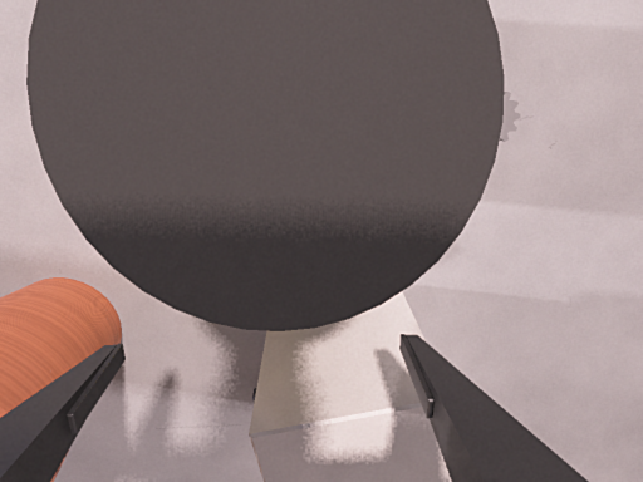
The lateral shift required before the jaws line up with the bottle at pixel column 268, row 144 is 1 cm right.
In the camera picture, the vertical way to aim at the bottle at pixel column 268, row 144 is up.
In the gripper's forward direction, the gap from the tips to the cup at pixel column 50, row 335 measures 3 cm.
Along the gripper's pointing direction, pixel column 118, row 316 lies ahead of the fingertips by 8 cm.
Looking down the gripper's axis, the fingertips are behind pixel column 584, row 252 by 7 cm.
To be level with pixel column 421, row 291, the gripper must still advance 8 cm.
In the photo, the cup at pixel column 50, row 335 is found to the left of the gripper.
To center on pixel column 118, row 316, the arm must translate left.
